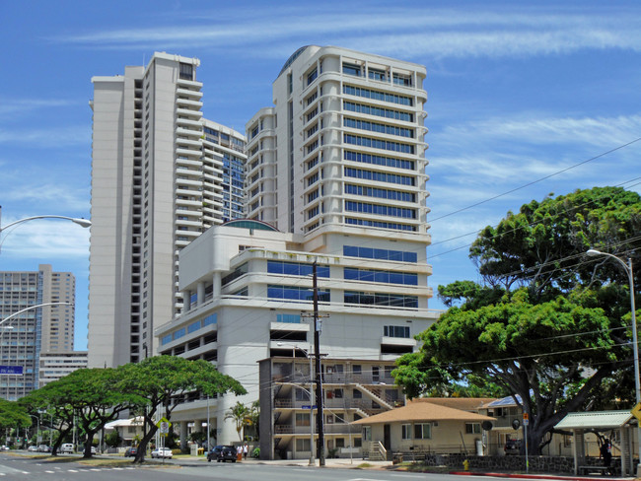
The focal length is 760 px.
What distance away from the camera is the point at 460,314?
153 feet

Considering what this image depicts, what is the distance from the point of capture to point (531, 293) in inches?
1881

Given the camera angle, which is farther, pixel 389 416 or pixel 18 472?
pixel 389 416

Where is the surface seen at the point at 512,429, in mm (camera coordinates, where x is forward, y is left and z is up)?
(62250, -15808, -15564)

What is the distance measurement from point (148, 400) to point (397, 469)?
27229 mm

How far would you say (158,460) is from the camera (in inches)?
2694

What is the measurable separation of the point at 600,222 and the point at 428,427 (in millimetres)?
21120

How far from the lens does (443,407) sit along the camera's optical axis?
5644cm

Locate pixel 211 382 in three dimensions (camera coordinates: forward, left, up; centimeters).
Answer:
(6347, 916, -1197)

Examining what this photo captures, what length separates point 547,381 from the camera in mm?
52000

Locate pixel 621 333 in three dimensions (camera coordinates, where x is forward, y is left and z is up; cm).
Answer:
(4172, -1664, -515)

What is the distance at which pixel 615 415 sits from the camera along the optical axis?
36.2 m

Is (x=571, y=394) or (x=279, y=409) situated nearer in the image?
(x=571, y=394)

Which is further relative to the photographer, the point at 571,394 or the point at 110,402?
the point at 110,402

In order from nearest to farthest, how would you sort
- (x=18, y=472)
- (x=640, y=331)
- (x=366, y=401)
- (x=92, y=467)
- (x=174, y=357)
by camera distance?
(x=640, y=331), (x=18, y=472), (x=92, y=467), (x=174, y=357), (x=366, y=401)

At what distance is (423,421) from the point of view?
55.5 meters

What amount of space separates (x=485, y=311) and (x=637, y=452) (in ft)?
36.1

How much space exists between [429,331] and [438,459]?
831 centimetres

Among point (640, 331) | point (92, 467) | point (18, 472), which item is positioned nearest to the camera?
point (640, 331)

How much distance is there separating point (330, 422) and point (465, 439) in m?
22.3

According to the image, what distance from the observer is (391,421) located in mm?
56312

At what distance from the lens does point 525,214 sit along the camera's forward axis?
49438 millimetres

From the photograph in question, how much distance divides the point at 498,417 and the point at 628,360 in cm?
2451
